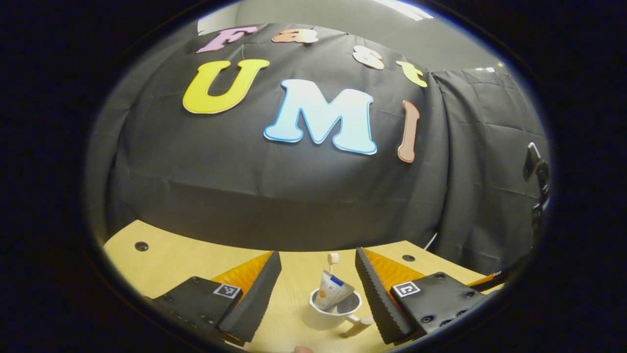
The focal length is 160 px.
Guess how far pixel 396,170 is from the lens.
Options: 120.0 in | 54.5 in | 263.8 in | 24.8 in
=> 24.8 in
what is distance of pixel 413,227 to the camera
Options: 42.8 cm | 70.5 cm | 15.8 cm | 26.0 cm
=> 70.5 cm
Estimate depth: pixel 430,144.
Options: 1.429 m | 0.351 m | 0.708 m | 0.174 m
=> 0.708 m
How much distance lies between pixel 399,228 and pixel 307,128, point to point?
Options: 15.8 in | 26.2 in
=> 26.2 in
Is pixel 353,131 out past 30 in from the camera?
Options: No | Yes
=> No
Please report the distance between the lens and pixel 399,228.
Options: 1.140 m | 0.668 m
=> 0.668 m
